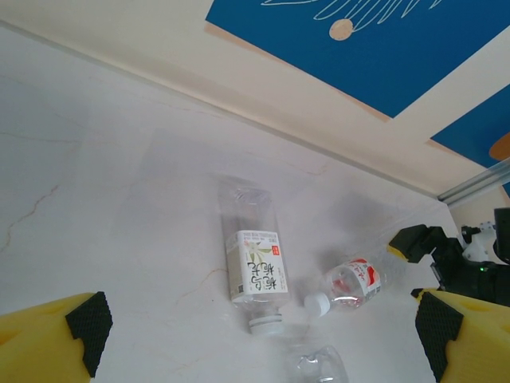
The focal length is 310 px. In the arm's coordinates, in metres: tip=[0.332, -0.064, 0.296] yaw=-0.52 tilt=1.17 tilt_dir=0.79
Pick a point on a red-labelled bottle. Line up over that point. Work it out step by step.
Red-labelled bottle: at (355, 281)
Going straight down, the gripper lands: below the picture
Error right in the picture ~ 0.289 m
Error up in the picture ~ 0.137 m
Picture right, in the arm's axes = (cos(yaw), sin(yaw)) = (cos(-0.52), sin(-0.52)) = (0.868, -0.497)
Picture up, in the arm's axes = (-sin(yaw), cos(yaw)) = (0.497, 0.868)
Move = error right * picture right + error up * picture up = 0.289 * (0.868, -0.497) + 0.137 * (0.497, 0.868) = (0.319, -0.025) m
Goal = tip + move = (0.332, -0.064) + (0.319, -0.025) = (0.651, -0.089) m
Distance to move = sqrt(0.319**2 + (-0.025)**2) = 0.320 m
Already lined up (within 0.02 m)? 0.320 >= 0.02, so no
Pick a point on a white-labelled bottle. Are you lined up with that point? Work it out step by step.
White-labelled bottle: at (255, 263)
Going straight down, the gripper lands: below the picture
Error right in the picture ~ 0.134 m
Error up in the picture ~ 0.133 m
Picture right, in the arm's axes = (cos(yaw), sin(yaw)) = (cos(-0.52), sin(-0.52)) = (0.868, -0.497)
Picture up, in the arm's axes = (-sin(yaw), cos(yaw)) = (0.497, 0.868)
Move = error right * picture right + error up * picture up = 0.134 * (0.868, -0.497) + 0.133 * (0.497, 0.868) = (0.182, 0.049) m
Goal = tip + move = (0.332, -0.064) + (0.182, 0.049) = (0.514, -0.015) m
Distance to move = sqrt(0.182**2 + 0.049**2) = 0.188 m
Lined up (within 0.02 m)? 0.188 >= 0.02, so no
